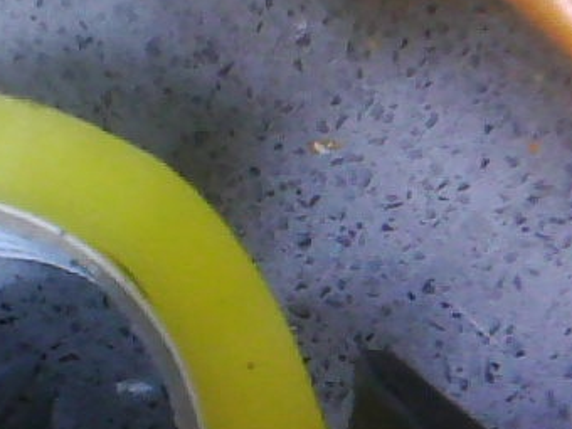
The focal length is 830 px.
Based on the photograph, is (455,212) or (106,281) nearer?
(106,281)

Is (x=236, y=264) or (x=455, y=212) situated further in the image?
(x=455, y=212)

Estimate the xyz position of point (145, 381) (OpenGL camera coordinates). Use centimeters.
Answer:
(-2.6, -3.0, -14.9)

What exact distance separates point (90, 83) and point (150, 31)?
0.052 ft

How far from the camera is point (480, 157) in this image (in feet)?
0.54

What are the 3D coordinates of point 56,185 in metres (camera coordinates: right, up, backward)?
(-0.030, 0.004, -0.107)

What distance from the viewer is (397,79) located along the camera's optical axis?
0.16 metres

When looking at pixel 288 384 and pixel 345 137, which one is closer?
pixel 288 384

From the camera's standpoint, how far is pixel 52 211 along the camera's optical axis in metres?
0.11

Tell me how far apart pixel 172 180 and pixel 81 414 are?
6.0cm

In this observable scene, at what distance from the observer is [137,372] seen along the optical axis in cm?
14.9

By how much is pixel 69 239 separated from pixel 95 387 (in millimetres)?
51

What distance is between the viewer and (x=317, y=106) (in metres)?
0.16

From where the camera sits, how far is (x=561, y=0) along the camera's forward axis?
0.10 metres

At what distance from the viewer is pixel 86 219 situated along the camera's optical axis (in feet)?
0.35

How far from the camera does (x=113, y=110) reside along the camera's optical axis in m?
0.16

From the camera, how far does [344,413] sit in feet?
0.50

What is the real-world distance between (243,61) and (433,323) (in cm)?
6.1

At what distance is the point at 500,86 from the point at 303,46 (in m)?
0.04

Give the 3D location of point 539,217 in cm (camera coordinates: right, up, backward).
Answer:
(4.7, -0.1, -16.4)
